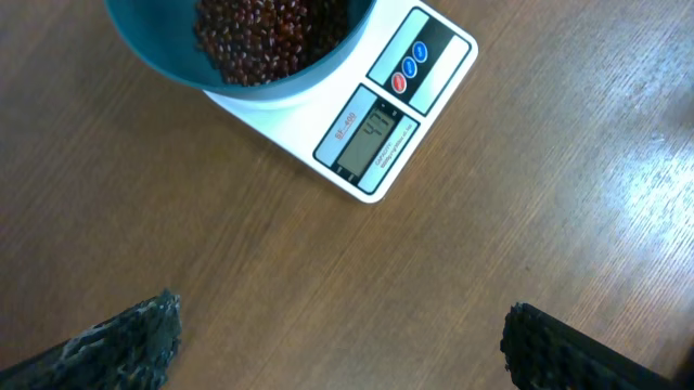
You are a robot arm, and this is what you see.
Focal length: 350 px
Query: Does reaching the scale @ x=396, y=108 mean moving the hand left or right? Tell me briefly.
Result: Right, judging by the image.
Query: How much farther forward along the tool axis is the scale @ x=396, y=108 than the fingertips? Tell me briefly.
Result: Looks like 20.0cm.
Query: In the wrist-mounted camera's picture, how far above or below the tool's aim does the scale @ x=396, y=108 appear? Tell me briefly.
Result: 1.3cm up relative to the gripper axis.
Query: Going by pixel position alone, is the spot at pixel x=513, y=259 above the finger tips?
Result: Yes.
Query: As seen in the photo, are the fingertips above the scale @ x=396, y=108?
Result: No.
